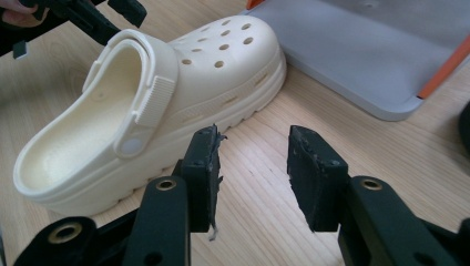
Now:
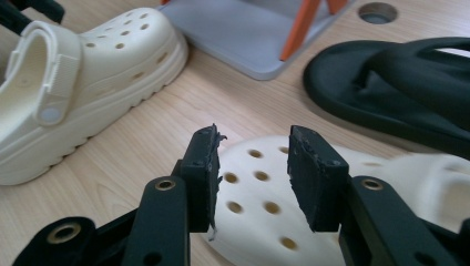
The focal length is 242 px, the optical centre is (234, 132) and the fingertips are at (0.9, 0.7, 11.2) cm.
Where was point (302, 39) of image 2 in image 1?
[450, 72]
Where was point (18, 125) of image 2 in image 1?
[95, 156]
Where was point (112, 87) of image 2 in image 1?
[201, 112]
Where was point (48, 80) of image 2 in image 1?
[137, 106]
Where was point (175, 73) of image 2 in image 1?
[270, 98]
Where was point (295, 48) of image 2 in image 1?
[440, 83]
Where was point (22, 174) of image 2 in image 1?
[90, 208]
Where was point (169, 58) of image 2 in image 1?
[267, 80]
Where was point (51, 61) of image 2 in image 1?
[144, 83]
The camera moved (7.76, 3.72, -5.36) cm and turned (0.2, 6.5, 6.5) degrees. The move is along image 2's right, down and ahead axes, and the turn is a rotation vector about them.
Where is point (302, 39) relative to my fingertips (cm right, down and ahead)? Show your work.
Same point in image 1: (450, 72)
Lens distortion: small
Without the rotation = (450, 72) rotated by (-0.2, -6.5, -6.5) degrees = (398, 57)
Parallax in x = 398 - 302 = 96 px
Pixels from centre = 398 - 234 = 164 px
Depth = (focal length * move right - pixels from centre * move ahead) / parallax = (242 * 7.76 - 164 * (-5.36)) / 96 = (1877.92 - (-879.04)) / 96 = 2756.96 / 96 = 28.7 cm
Right of the camera = (x - centre x) * depth / focal length = (302 - 234) * 28.7 / 242 = 8.1 cm
Down from the camera = (y - centre y) * depth / focal length = (39 - 132) * 28.7 / 242 = -11.0 cm
From the fingertips = (right, down, depth) - fingertips = (8.1, -11.0, 28.7) - (0.9, 0.7, 11.2) = (7.2, -11.7, 17.5) cm
Between the fingers? no
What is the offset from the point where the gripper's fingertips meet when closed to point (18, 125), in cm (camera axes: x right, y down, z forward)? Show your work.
Same point in image 1: (95, 156)
Lens distortion: small
Without the rotation = (95, 156) rotated by (-0.2, -6.5, -6.5) degrees = (60, 177)
Parallax in y = 177 - 125 = 52 px
Pixels from centre = 177 - 132 = 45 px
Depth = (focal length * move down - pixels from centre * move ahead) / parallax = (242 * 3.72 - 45 * (-5.36)) / 52 = (900.24 - (-241.2)) / 52 = 1141.44 / 52 = 22.0 cm
Right of the camera ≈ -19.9 cm
Down from the camera ≈ -0.6 cm
From the fingertips = (right, down, depth) - fingertips = (-19.9, -0.6, 22.0) - (0.9, 0.7, 11.2) = (-20.8, -1.3, 10.8) cm
Between the fingers? no
